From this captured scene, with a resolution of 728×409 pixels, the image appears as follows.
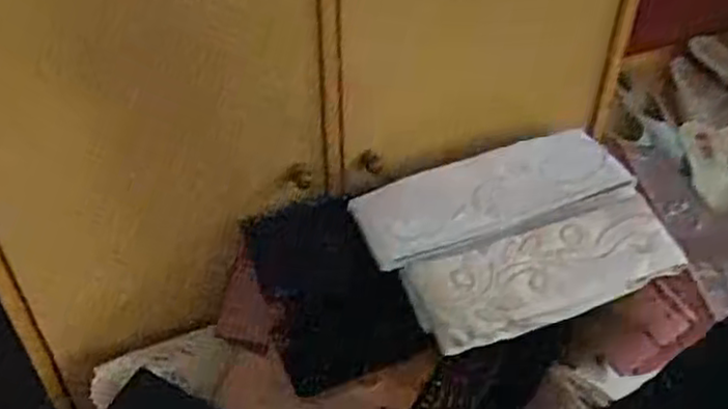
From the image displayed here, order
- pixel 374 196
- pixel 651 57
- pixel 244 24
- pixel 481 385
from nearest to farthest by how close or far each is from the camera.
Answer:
pixel 244 24, pixel 481 385, pixel 374 196, pixel 651 57

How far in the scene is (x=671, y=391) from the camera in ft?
2.564

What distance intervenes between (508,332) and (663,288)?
16.6cm

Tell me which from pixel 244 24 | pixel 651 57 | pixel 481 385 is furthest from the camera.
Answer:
pixel 651 57

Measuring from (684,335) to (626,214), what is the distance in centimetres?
13.2

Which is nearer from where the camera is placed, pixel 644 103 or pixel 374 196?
pixel 374 196

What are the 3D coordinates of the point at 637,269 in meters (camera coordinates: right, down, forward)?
(0.267, 0.063, 0.740)

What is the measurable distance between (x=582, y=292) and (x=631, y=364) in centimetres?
9.1

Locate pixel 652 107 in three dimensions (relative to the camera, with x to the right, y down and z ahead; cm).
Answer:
(48.3, -16.2, 126.8)

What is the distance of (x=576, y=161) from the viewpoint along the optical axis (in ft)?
2.704

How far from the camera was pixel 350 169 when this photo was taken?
875 mm

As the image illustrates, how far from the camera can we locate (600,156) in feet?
2.735

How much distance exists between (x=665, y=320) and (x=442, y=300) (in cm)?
22.4

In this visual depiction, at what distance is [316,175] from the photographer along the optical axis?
32.41 inches

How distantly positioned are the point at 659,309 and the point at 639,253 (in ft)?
0.193

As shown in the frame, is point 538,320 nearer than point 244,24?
No

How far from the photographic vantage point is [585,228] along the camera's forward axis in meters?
0.768

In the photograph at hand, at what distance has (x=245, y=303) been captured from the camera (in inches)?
32.69

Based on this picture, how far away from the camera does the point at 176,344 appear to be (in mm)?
852

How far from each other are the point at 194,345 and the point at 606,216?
46.2 centimetres

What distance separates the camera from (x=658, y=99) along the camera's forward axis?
4.136ft

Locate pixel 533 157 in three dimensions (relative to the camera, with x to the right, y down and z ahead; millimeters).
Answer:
(182, -51, 813)
